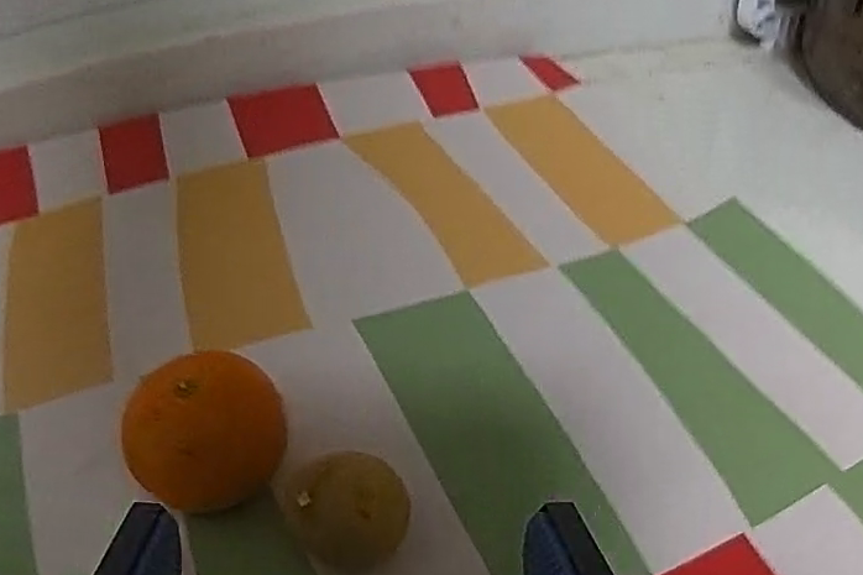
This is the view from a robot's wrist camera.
Prompt: Between the orange near (205, 421) and the dull yellow-green fruit near (343, 503), which is wider in real life?
Response: the orange

Prompt: in this photo, which way does the dull yellow-green fruit near (343, 503) have to slide to end up at the orange near (205, 421): right or left?
Response: left

